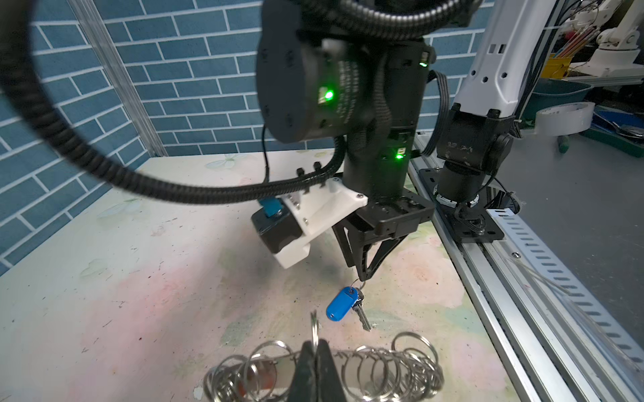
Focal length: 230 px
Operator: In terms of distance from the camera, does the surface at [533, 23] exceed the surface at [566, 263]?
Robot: nope
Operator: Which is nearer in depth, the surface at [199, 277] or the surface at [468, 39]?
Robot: The surface at [199, 277], by the look of it.
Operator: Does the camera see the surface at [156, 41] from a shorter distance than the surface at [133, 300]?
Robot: nope
